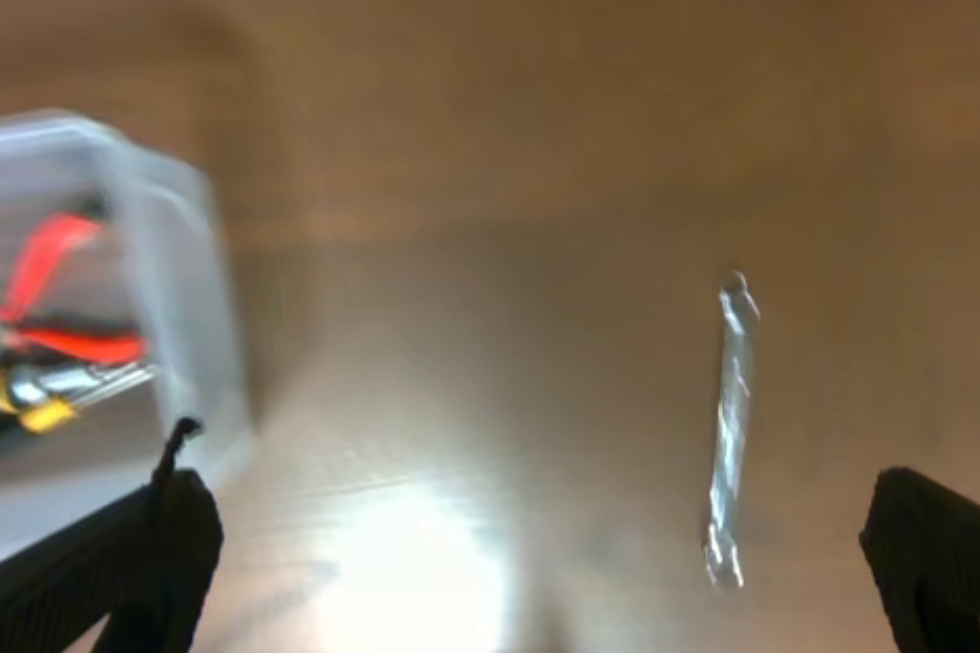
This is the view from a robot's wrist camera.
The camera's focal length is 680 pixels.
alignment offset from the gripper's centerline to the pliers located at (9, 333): Left 11.6 inches, down 4.5 inches
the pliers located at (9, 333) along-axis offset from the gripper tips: 9.9 inches
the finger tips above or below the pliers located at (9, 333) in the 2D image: Below
